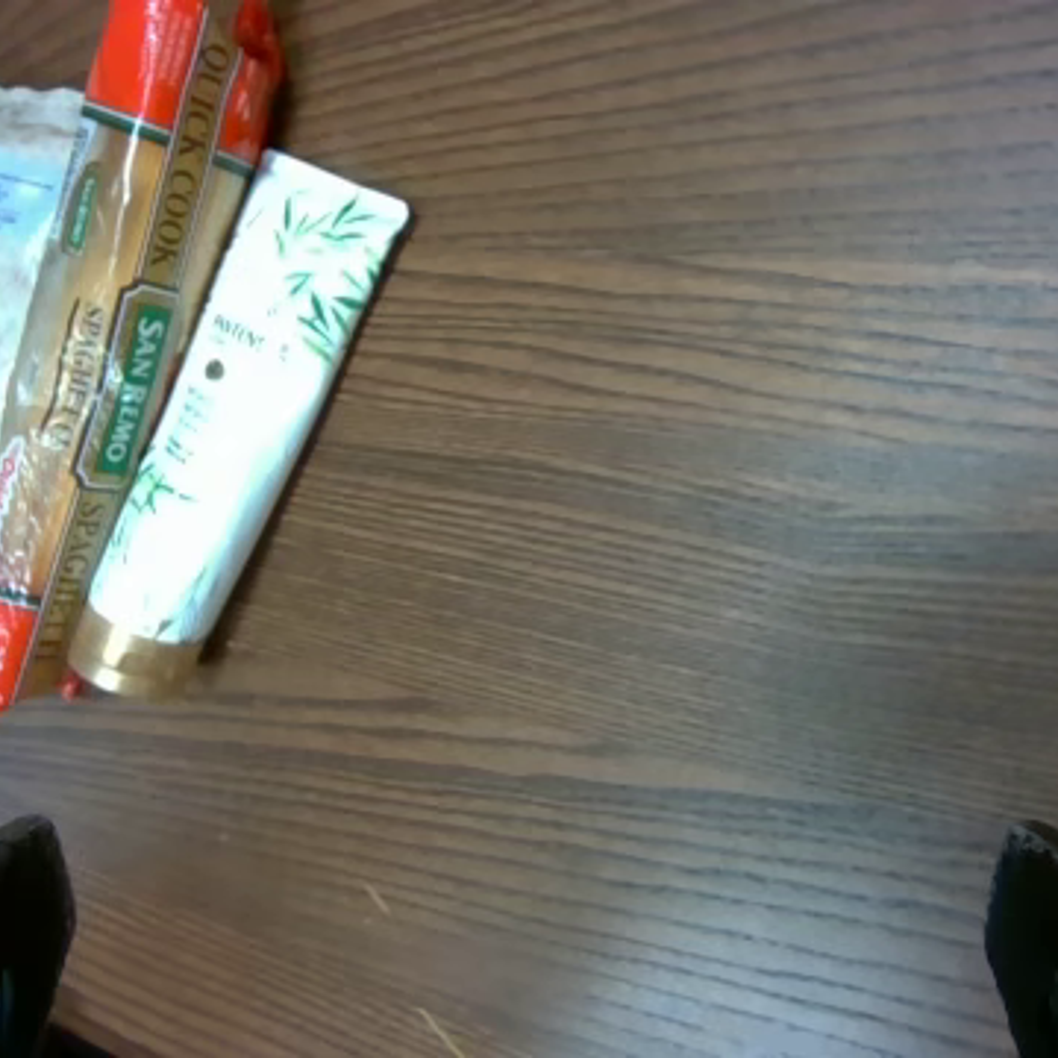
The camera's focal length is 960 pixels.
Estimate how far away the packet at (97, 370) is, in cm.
34.8
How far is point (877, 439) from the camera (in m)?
0.286
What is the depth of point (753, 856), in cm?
30.8
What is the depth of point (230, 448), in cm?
35.3
